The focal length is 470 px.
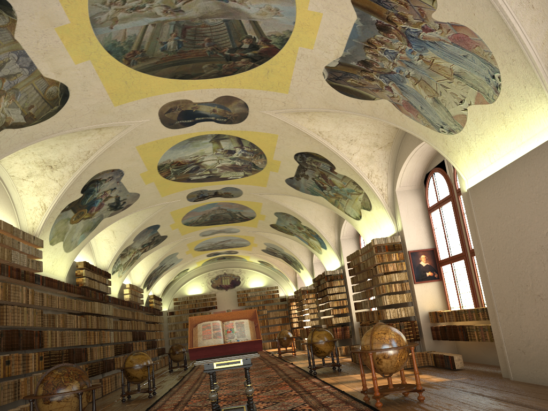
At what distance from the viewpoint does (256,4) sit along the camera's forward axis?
876cm

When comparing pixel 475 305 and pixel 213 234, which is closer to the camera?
pixel 475 305

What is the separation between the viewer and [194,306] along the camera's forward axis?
124 ft

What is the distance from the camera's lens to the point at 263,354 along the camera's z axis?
30491 millimetres

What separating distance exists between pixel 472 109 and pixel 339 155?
561 centimetres

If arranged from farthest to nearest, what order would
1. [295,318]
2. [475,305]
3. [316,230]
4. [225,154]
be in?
[295,318] → [316,230] → [225,154] → [475,305]

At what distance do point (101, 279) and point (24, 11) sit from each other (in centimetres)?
1352

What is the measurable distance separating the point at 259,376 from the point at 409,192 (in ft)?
26.3

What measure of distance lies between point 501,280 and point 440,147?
315 centimetres

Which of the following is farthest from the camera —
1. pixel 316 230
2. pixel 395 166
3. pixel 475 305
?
pixel 316 230

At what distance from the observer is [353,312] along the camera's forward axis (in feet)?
71.0

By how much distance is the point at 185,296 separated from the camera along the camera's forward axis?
127 ft

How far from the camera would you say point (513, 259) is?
8.97 metres

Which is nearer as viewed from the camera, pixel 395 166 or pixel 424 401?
pixel 424 401

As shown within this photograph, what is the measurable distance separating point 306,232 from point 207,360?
16110mm

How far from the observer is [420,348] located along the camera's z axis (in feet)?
46.3

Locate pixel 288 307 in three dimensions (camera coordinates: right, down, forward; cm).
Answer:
(117, 765, 3902)

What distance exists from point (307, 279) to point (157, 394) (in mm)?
17620

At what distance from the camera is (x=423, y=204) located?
48.5ft

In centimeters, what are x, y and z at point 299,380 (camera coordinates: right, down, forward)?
(75, 479, 1376)

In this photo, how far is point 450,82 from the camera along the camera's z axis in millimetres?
8967

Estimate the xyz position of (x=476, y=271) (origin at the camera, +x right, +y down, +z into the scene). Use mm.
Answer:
(5181, 1452, 12169)

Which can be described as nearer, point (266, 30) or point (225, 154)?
point (266, 30)
